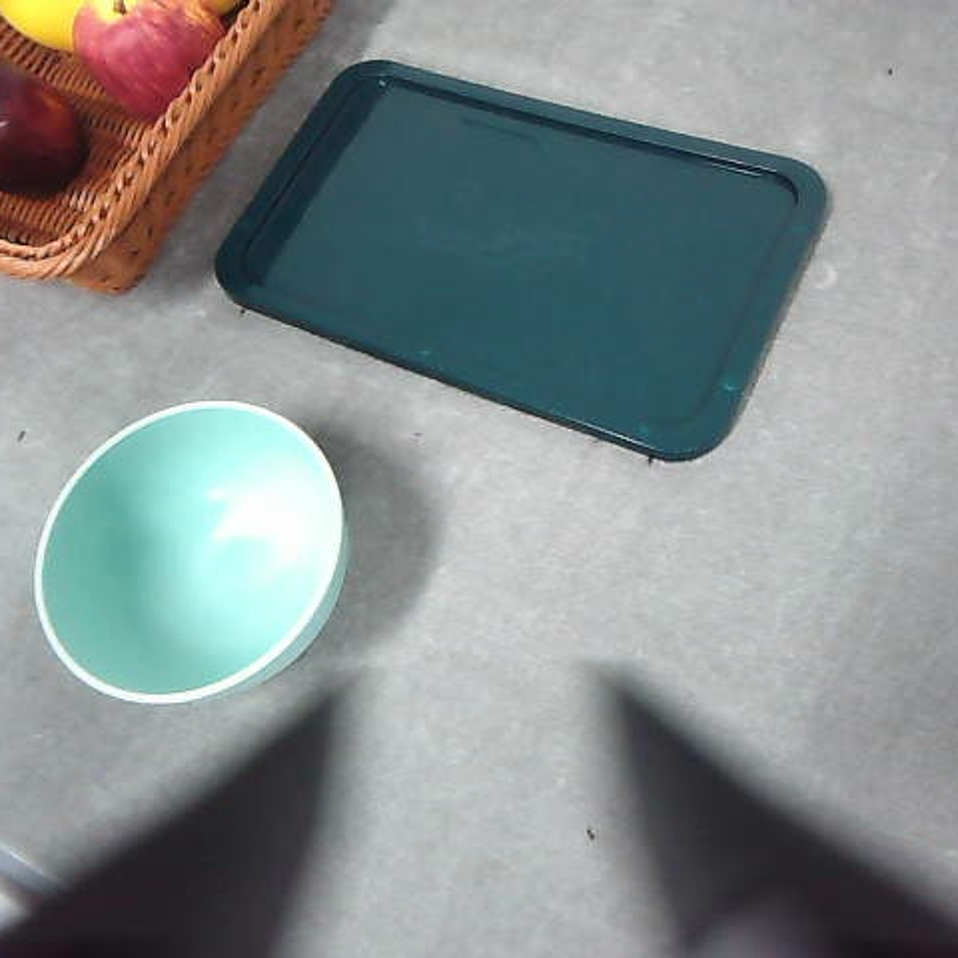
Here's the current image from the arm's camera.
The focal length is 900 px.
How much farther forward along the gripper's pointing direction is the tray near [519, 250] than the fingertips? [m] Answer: ~0.341 metres
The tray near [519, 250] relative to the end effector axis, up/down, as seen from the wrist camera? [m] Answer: up 0.017 metres
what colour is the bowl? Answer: the bowl is a light mint green with a whitish rim.
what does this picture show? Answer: a wicker basket of fruit, a dark teal tray and an empty mint green bowl sit on a grey surface, with two dark gripper fingers at the bottom.
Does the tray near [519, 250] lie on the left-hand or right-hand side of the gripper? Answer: right
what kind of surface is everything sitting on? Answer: a plain grey surface
